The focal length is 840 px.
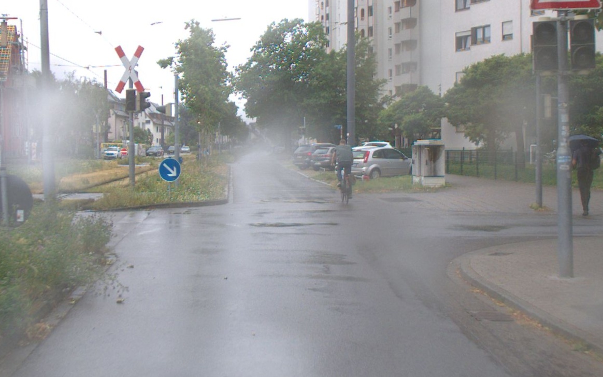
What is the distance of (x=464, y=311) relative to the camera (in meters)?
8.35

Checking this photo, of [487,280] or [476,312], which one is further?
[487,280]

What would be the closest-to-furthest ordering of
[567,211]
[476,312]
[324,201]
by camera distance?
[476,312] < [567,211] < [324,201]

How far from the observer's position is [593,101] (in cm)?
3221

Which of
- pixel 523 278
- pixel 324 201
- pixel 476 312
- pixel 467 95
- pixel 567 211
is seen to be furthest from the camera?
pixel 467 95

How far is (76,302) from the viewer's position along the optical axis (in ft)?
27.1

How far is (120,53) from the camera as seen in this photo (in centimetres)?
2233

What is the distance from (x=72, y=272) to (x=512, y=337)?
4.59 metres

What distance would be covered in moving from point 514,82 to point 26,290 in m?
27.5

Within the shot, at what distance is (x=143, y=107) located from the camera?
71.9 ft

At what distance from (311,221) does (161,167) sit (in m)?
5.96

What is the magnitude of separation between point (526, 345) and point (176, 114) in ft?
53.7

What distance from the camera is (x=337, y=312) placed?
26.4 feet

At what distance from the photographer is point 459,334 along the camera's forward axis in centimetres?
731

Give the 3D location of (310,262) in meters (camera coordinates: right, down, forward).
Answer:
(0.11, 0.95, 11.29)

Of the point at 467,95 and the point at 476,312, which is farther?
the point at 467,95

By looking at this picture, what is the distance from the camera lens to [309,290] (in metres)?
9.18

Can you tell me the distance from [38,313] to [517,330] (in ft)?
13.7

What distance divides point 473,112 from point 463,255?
25.3m

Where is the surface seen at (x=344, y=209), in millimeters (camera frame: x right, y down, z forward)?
(1043, 488, 20337)

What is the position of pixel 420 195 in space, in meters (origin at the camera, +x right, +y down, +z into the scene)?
(3.67, 0.19, 26.04)

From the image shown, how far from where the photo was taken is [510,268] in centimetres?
1029
